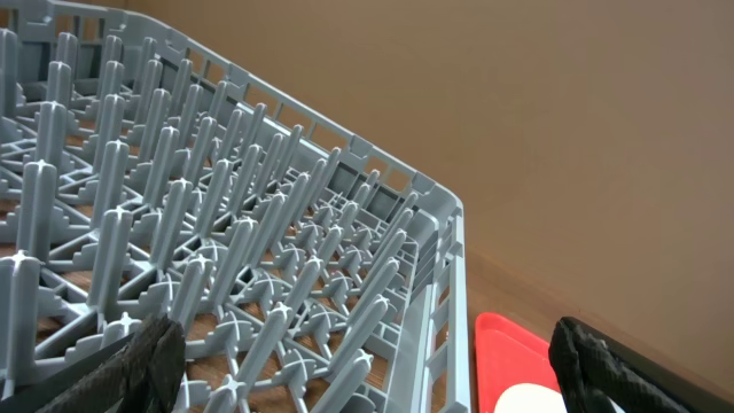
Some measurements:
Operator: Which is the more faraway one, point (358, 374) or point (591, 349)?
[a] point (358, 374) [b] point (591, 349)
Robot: a
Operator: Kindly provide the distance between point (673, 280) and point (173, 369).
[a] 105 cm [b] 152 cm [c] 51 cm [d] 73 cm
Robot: d
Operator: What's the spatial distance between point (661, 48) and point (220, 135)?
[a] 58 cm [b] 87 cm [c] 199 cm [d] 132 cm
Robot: a
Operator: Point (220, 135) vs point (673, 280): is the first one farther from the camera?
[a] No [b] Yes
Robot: a
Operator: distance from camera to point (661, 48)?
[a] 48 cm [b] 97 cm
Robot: a
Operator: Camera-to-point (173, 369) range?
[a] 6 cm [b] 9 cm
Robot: b
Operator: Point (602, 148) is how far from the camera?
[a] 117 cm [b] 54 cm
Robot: b
